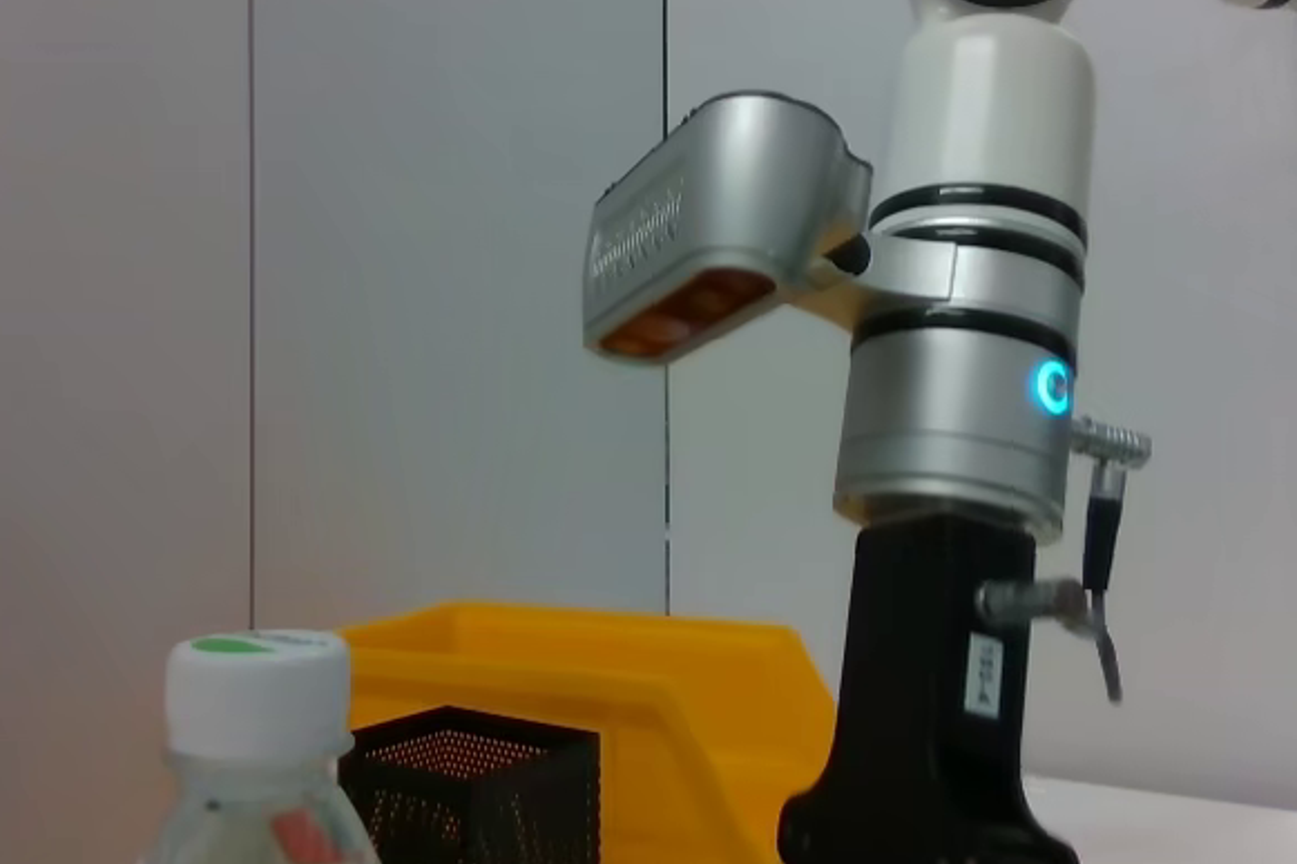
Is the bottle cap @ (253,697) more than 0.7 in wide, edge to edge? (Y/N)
Y
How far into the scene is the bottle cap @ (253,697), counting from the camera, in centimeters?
About 23.7 cm
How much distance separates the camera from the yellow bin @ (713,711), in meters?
About 0.634 m
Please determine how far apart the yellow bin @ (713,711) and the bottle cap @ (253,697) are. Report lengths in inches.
About 16.8 in
